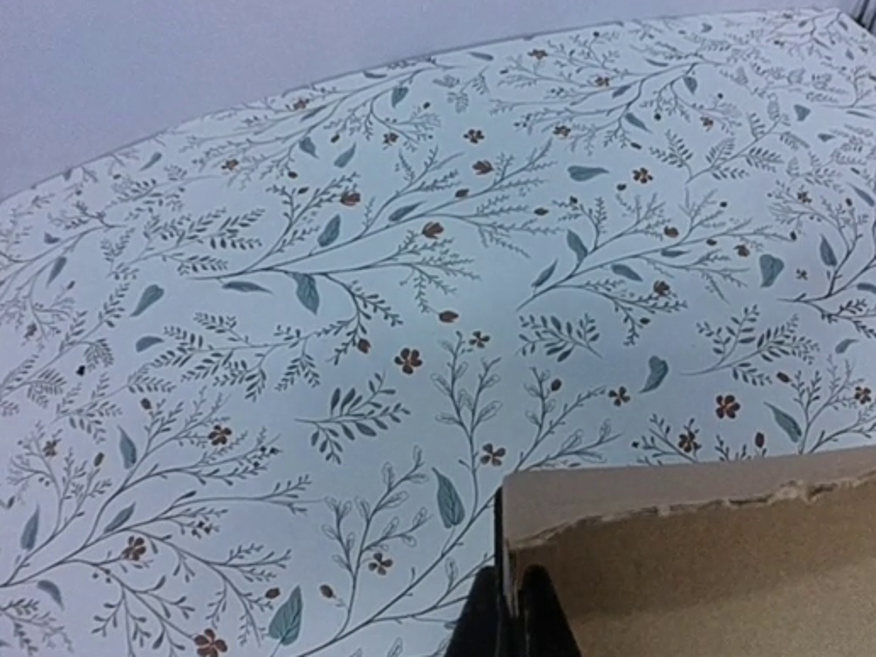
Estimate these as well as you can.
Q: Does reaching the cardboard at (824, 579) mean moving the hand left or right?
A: right
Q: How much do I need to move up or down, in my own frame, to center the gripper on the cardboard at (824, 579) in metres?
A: down 0.021
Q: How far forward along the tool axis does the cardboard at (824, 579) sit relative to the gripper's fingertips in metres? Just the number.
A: 0.011
